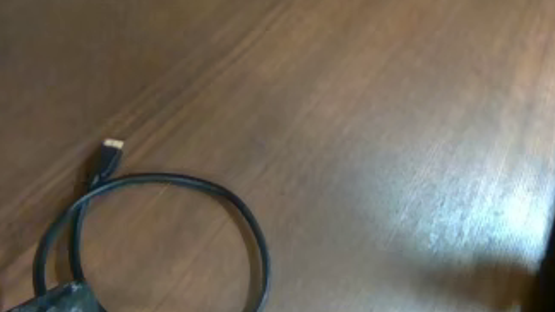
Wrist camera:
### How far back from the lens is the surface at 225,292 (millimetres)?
371mm or so.

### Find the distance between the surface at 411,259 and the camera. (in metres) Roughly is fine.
The depth is 0.42m.

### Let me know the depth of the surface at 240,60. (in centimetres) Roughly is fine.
Maybe 46cm.

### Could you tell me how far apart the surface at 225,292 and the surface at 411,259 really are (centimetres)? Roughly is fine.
My estimate is 14cm.

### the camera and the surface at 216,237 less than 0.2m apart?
No.

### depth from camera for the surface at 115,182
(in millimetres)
About 381mm.

